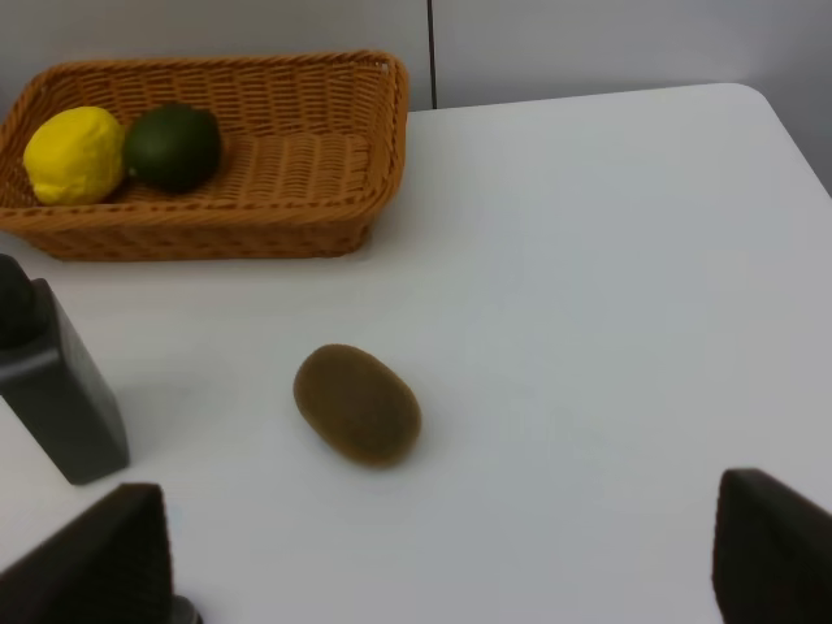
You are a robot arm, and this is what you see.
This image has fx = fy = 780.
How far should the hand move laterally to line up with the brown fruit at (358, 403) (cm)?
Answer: left 3.4
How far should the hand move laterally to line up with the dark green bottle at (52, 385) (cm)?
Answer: left 17.8
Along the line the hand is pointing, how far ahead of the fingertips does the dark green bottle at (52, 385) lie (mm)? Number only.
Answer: 242
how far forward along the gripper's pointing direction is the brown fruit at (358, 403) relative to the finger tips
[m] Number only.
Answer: 0.277
